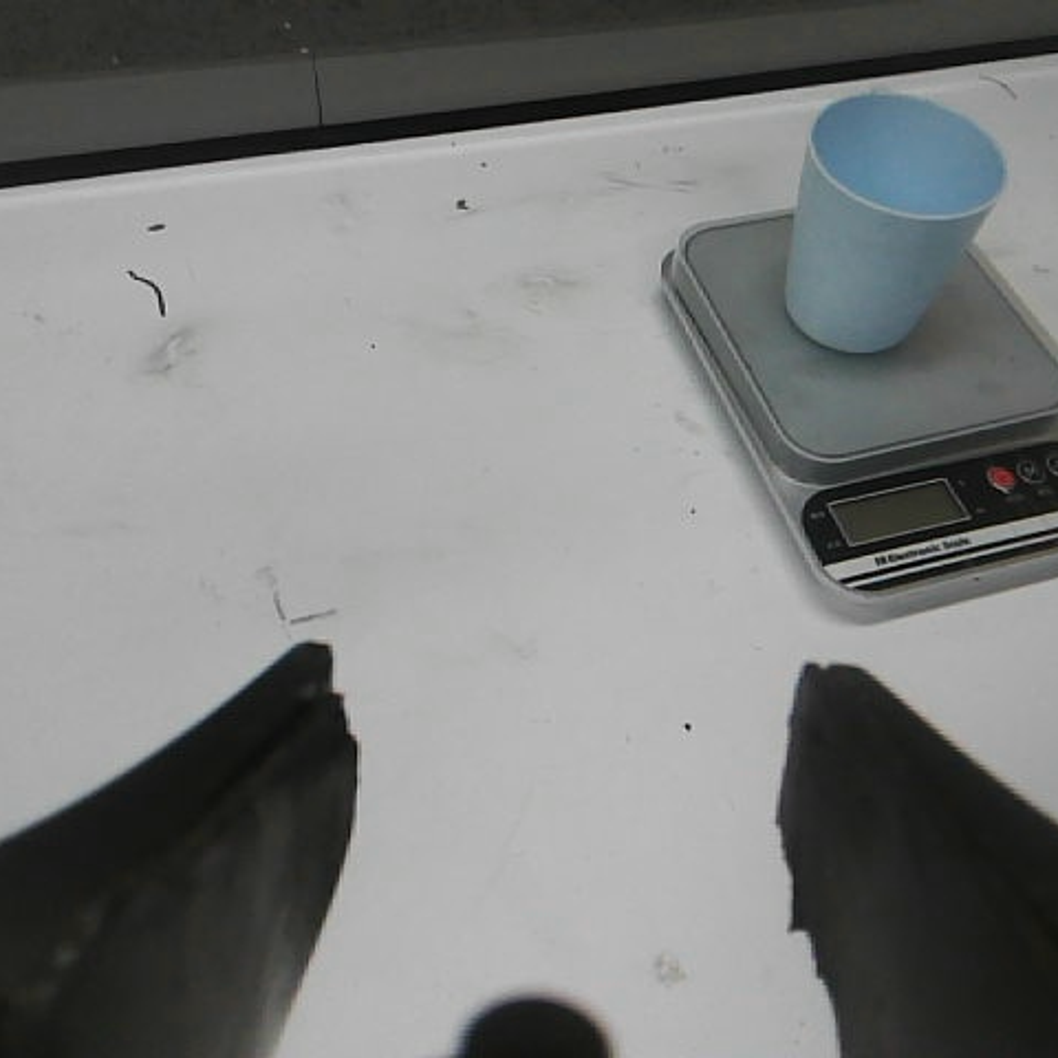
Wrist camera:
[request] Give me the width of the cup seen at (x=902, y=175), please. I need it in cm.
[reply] Roughly 6.4 centimeters.
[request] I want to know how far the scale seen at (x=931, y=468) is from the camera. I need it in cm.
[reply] Looks like 44.3 centimeters.
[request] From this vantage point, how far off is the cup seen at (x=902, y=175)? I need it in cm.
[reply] I'd say 44.5 centimeters.
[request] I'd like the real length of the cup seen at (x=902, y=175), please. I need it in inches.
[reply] Approximately 3.9 inches.
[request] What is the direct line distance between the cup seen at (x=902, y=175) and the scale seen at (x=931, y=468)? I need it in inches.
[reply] Just about 4.7 inches.
